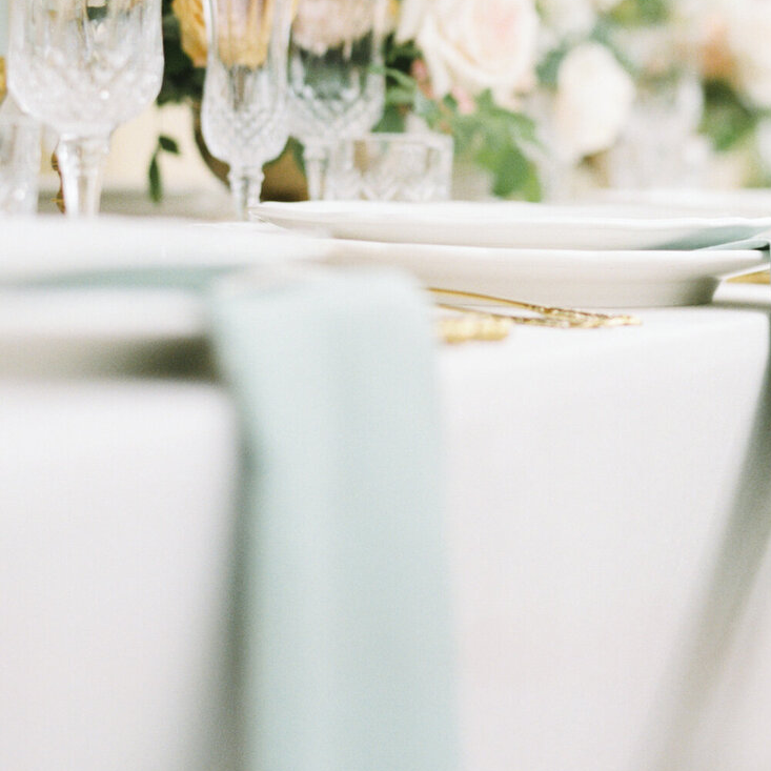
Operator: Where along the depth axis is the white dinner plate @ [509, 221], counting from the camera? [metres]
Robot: Roughly 1.28 meters
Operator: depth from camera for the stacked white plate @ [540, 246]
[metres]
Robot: Roughly 1.30 meters
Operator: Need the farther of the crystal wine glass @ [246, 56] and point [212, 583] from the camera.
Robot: The crystal wine glass @ [246, 56]
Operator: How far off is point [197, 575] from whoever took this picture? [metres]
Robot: Roughly 0.95 meters
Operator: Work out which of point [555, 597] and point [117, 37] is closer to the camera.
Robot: Point [555, 597]
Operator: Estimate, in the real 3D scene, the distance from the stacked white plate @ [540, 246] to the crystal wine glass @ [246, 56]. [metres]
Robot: Roughly 0.29 meters
